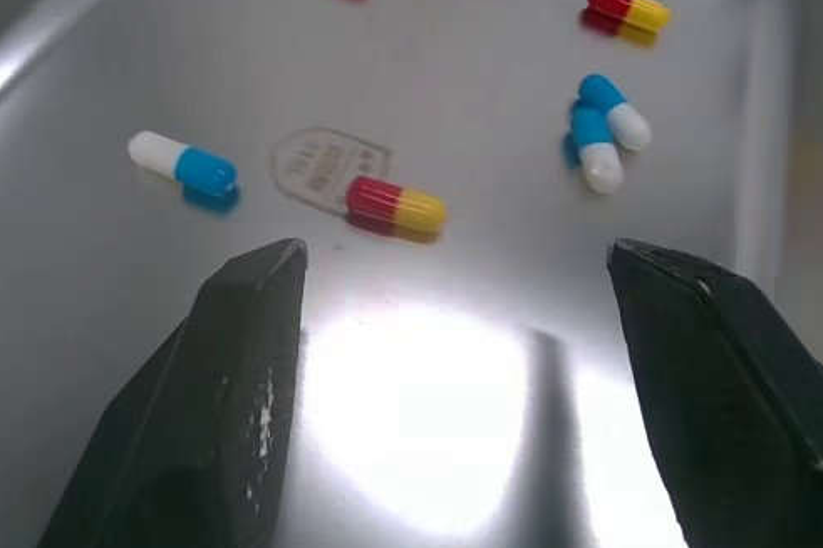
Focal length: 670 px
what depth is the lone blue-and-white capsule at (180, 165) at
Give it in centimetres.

I'd say 13.4 centimetres.

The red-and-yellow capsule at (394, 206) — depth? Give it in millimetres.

Close to 133 millimetres.

